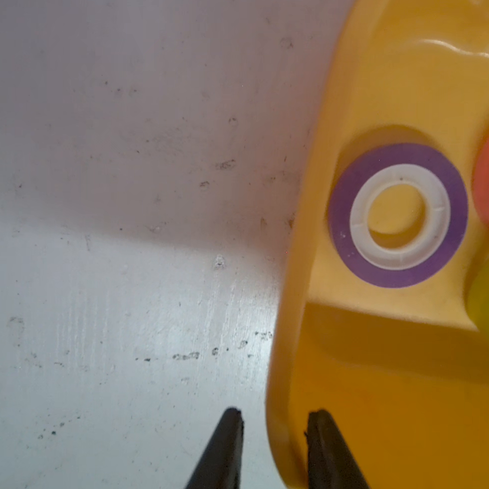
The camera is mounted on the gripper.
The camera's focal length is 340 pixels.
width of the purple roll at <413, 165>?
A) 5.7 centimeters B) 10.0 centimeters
A)
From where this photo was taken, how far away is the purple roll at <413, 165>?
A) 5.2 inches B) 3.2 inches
A)
